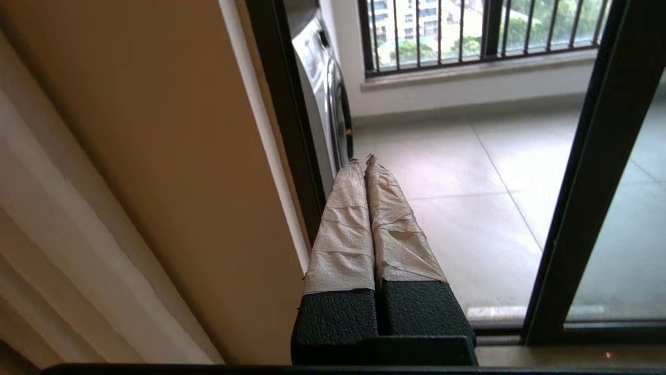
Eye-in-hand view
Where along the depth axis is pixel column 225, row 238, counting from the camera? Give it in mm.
Somewhere near 628 mm.
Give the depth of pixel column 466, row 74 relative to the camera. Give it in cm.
About 207.3 cm from the camera.
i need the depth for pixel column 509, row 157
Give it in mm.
Maybe 1767 mm.
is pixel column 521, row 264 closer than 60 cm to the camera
no
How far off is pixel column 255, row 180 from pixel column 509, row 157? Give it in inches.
About 63.6 in apart.
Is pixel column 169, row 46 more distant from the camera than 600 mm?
no
